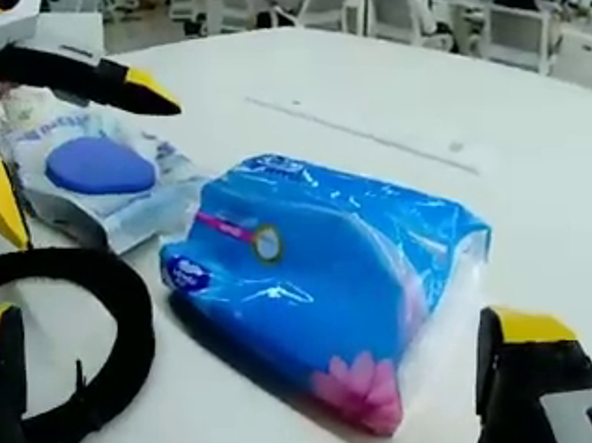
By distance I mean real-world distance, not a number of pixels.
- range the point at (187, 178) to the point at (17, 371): 0.202 m
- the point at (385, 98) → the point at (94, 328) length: 0.445 m
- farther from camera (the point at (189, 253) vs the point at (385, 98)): The point at (385, 98)
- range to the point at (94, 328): 0.176 m
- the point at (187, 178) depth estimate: 0.264 m
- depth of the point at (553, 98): 0.554 m
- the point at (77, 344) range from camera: 0.165 m
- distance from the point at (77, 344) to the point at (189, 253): 0.074 m
